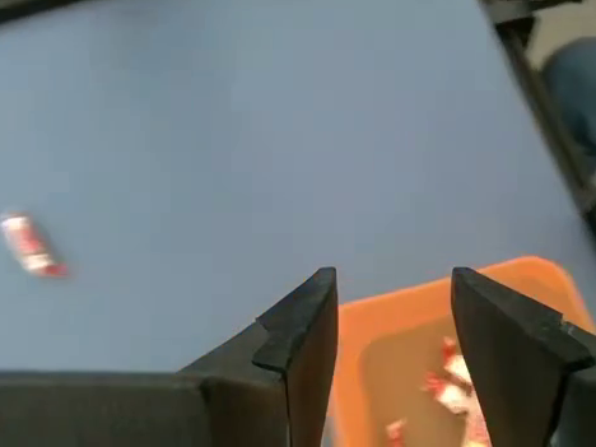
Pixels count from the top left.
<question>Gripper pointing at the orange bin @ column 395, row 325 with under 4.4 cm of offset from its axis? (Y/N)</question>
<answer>N</answer>
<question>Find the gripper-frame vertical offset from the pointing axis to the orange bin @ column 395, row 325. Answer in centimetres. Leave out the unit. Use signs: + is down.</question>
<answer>8.7</answer>
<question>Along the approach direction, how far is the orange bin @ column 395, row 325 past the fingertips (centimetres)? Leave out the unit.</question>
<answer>11.4</answer>
